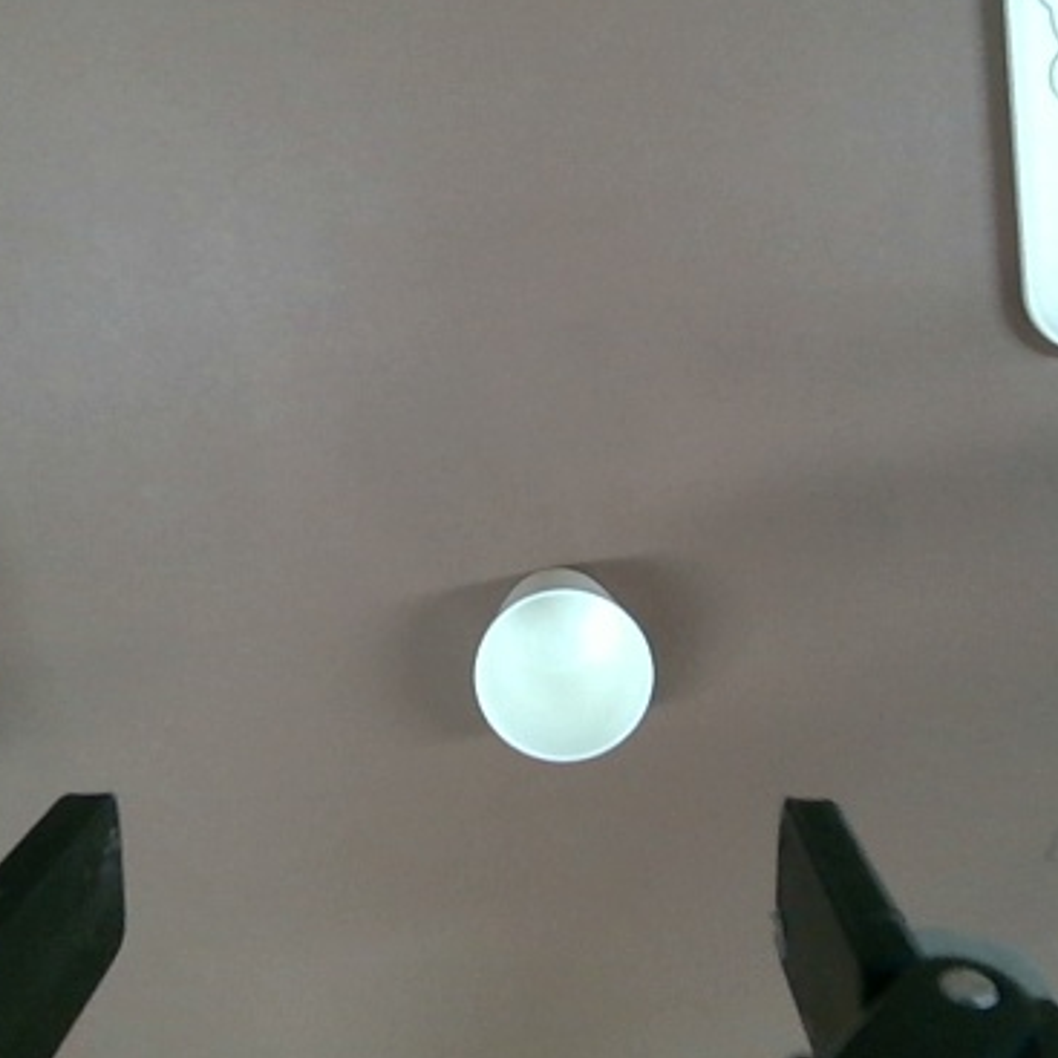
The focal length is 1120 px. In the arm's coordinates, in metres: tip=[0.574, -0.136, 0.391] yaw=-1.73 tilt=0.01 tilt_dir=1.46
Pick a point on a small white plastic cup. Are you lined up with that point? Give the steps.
Small white plastic cup: at (563, 670)
Where the gripper would land: (507, 491)
Gap right in the image ≈ 0.024 m
Gap up in the image ≈ -0.070 m
Image right, in the arm's axes = (cos(yaw), sin(yaw)) = (cos(-1.73), sin(-1.73)) = (-0.159, -0.987)
Image up, in the arm's axes = (-sin(yaw), cos(yaw)) = (0.987, -0.159)
Move = gap right × image right + gap up × image up = 0.024 × (-0.159, -0.987) + (-0.070) × (0.987, -0.159) = (-0.073, -0.013) m
Target = tip + move = (0.574, -0.136) + (-0.073, -0.013) = (0.501, -0.149) m
Distance to move = √((-0.073)² + (-0.013)²) = 0.074 m
Lined up (within 0.02 m)? 0.074 ≥ 0.02, so no
